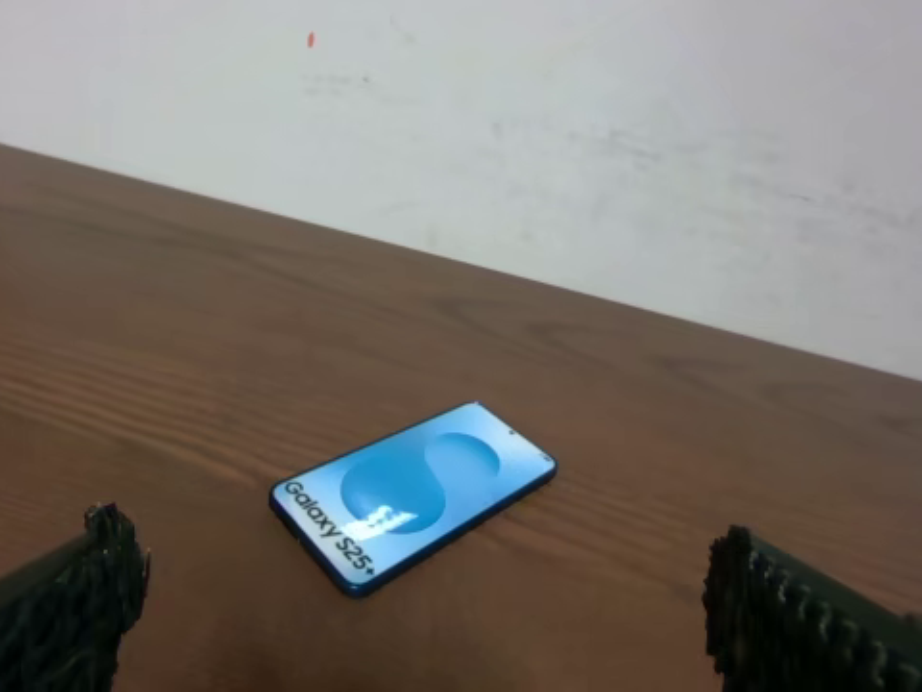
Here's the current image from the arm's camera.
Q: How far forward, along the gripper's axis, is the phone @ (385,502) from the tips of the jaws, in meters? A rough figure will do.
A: 0.18
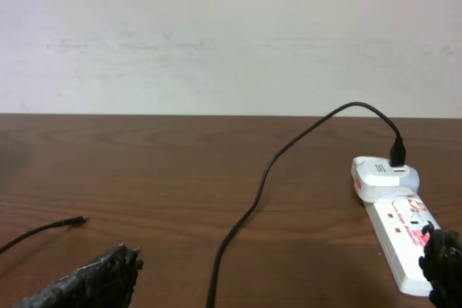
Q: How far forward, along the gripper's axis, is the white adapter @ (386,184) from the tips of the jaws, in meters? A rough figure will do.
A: 0.21
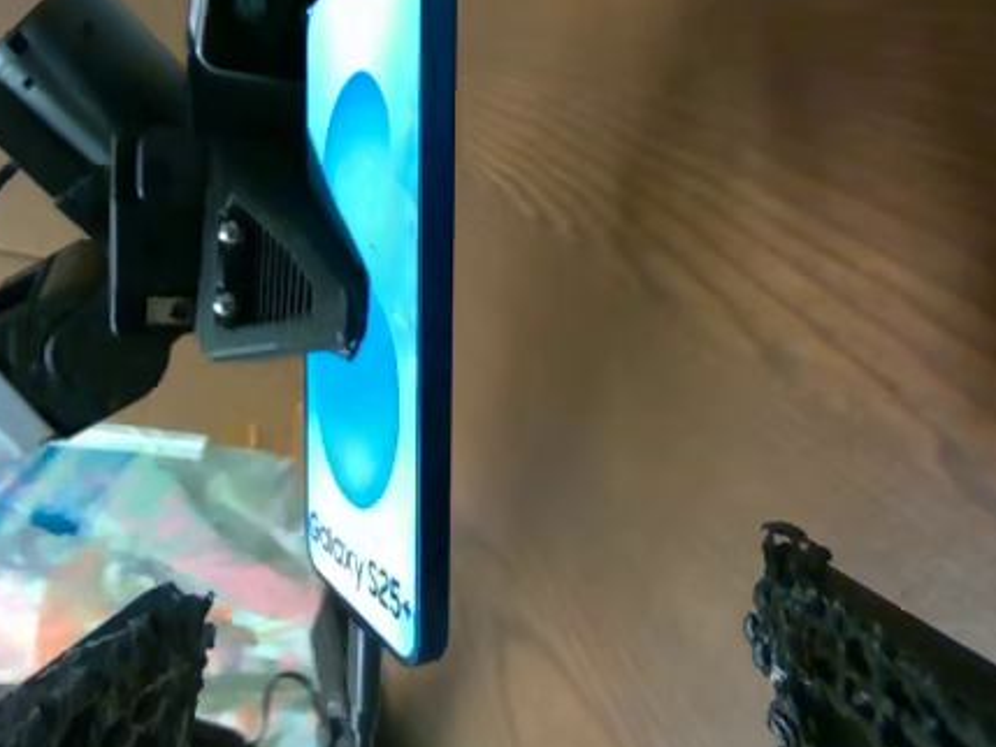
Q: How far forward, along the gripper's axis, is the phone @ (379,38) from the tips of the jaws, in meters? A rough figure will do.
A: 0.10
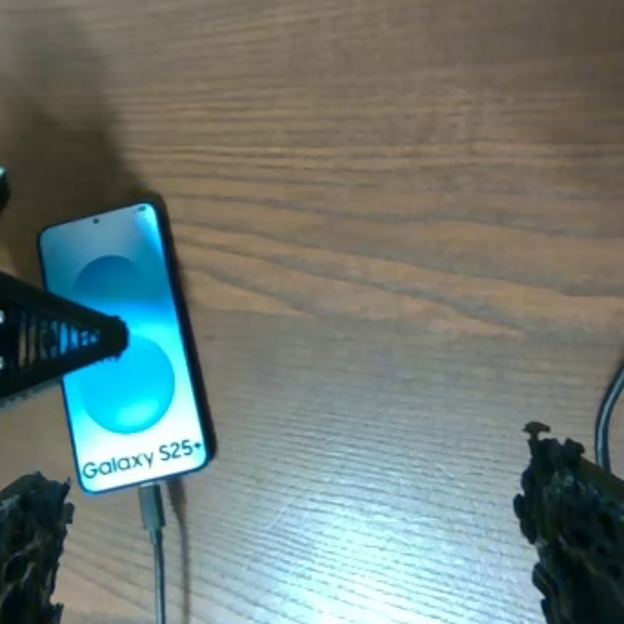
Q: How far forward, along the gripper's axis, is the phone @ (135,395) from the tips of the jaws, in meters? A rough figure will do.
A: 0.21
